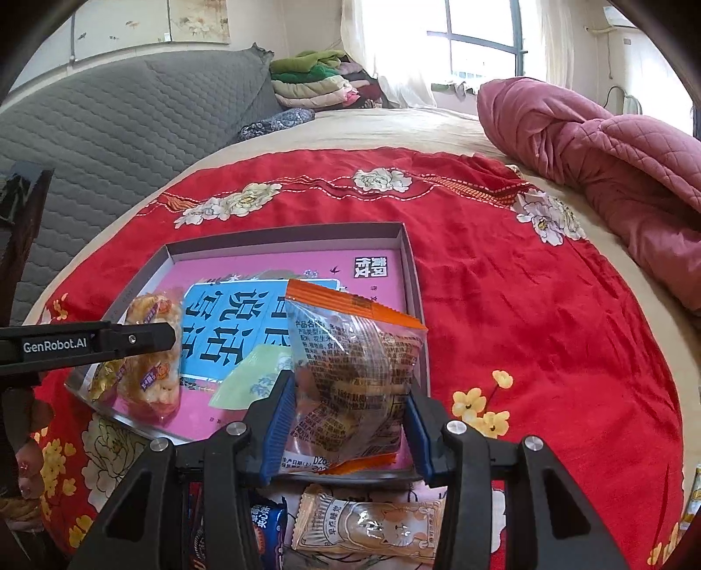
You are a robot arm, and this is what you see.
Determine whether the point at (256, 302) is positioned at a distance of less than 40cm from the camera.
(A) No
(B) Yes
B
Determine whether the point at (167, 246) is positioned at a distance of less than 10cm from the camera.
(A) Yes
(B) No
B
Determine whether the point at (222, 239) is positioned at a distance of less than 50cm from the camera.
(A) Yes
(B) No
A
